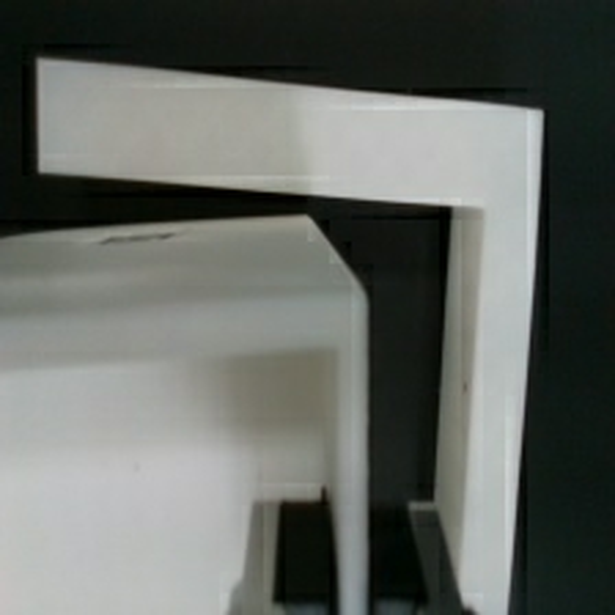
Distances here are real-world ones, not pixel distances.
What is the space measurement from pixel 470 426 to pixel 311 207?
7.7cm

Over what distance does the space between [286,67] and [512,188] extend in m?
0.087

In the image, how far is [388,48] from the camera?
17.3cm

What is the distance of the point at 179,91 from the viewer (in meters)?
0.141

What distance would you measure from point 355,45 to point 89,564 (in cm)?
13.5

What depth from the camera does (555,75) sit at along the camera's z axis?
0.179m

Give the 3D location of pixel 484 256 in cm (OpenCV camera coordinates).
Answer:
(6.1, -0.9, 15.4)

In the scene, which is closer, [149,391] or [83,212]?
[149,391]

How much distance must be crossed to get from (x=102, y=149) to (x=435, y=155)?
111mm

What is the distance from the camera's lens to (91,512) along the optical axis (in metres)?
0.104

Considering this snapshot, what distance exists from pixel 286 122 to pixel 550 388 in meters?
0.134

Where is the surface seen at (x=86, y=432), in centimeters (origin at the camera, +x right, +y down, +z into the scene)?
(-5.3, 1.7, 10.2)

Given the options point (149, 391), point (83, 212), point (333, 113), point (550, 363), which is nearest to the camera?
point (149, 391)

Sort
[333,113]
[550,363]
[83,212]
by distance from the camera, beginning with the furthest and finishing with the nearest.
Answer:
[550,363]
[83,212]
[333,113]

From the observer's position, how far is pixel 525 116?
0.499ft

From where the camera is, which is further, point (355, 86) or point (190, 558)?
point (355, 86)

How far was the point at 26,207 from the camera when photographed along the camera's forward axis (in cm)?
16.8

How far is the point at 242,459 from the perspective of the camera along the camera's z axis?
0.105 metres

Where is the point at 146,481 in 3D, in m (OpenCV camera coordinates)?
(-0.039, 0.024, 0.104)

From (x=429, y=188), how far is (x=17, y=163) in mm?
155

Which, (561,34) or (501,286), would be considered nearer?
(501,286)

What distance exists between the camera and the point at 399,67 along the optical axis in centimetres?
17.4

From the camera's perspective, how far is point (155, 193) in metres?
0.171
